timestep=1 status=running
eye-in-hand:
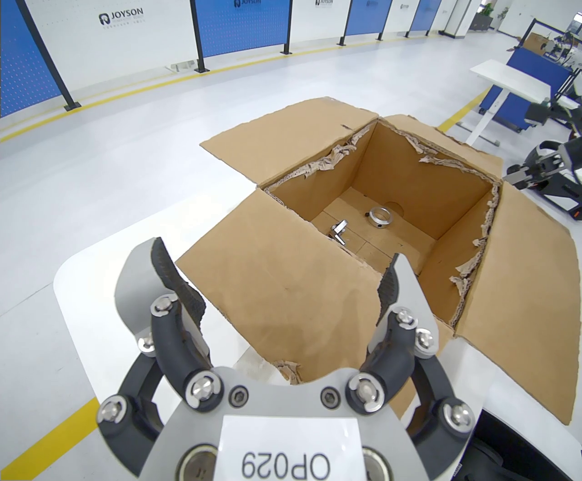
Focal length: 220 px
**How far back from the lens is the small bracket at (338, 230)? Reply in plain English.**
Maybe 40.5 centimetres.

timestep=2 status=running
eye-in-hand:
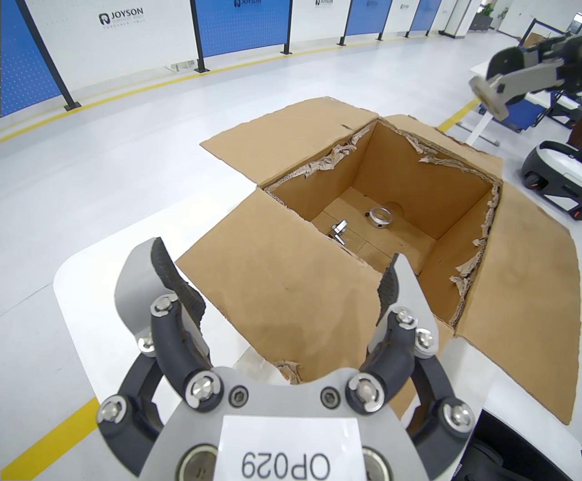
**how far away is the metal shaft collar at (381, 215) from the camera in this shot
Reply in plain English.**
Estimated at 46.1 centimetres.

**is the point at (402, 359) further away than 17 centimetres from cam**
nope

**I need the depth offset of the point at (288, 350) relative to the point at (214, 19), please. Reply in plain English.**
Looks like -208.9 centimetres.

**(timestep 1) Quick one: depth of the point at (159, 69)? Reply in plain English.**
Estimated at 231.0 centimetres.

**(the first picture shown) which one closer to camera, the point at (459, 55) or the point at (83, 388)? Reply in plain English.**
The point at (83, 388) is in front.

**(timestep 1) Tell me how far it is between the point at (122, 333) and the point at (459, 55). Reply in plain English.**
Roughly 668.3 centimetres.

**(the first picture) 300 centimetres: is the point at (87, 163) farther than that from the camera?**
nope

